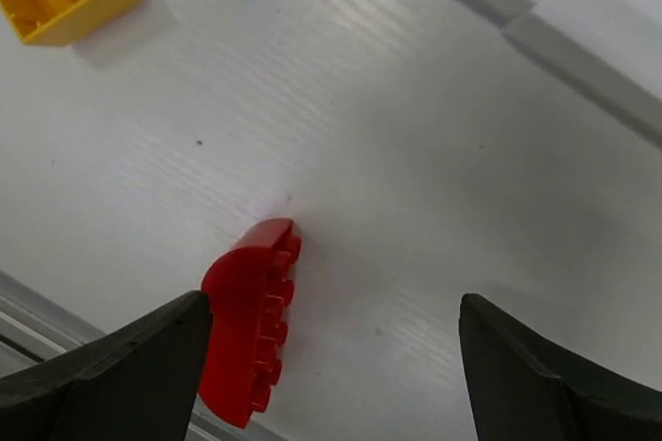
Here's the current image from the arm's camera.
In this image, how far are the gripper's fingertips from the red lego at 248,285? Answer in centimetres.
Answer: 2.5 cm
